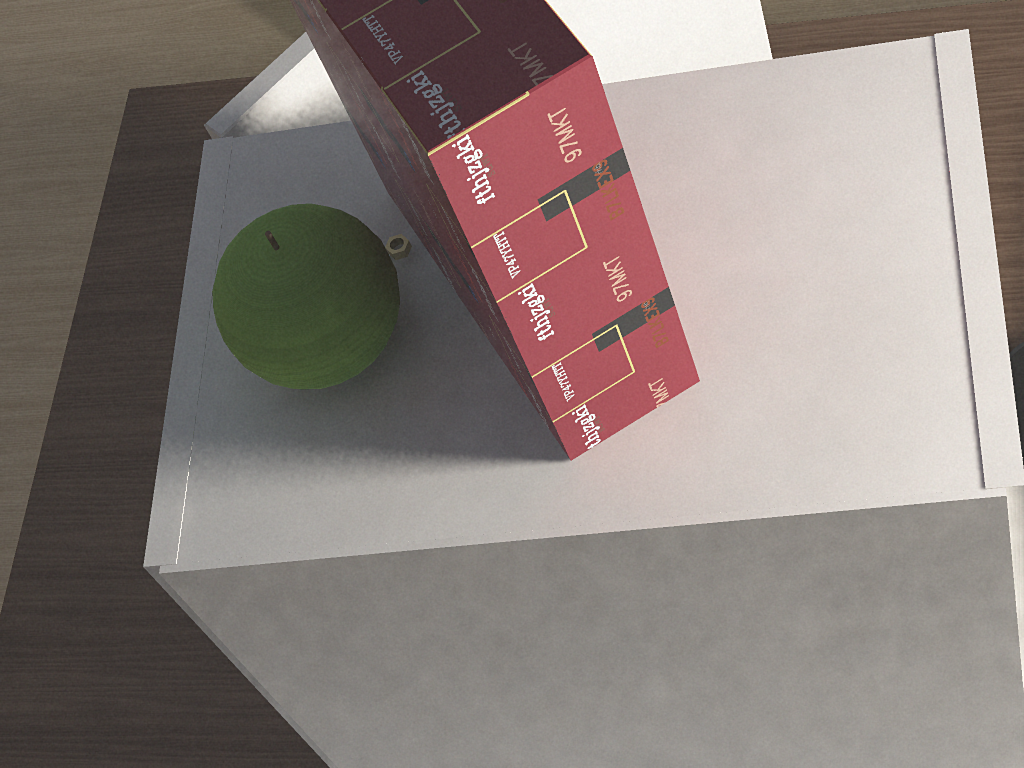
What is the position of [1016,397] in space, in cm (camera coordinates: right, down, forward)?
(36.4, 1.0, 139.8)

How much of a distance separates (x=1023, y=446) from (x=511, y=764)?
0.62 meters

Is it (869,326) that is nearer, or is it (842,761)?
(869,326)

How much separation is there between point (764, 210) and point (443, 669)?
0.25m

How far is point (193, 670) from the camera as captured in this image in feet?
5.00

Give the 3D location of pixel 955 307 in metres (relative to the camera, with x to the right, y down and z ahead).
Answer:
(0.176, -0.030, 0.770)

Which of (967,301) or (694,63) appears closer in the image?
(967,301)

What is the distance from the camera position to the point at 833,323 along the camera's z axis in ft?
2.56

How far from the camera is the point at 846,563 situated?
774 mm

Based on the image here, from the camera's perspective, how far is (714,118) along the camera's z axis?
2.789 feet

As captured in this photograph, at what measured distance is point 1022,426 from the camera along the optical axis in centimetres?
143.4

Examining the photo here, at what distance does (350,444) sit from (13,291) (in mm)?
2079

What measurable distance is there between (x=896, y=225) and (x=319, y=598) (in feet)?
0.94

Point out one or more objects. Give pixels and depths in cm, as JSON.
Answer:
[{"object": "nut", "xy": [396, 242], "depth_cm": 85.6}]

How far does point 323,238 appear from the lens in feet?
2.56

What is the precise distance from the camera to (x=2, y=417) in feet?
8.73

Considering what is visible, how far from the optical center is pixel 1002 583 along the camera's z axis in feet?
2.58

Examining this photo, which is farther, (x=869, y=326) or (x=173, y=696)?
(x=173, y=696)
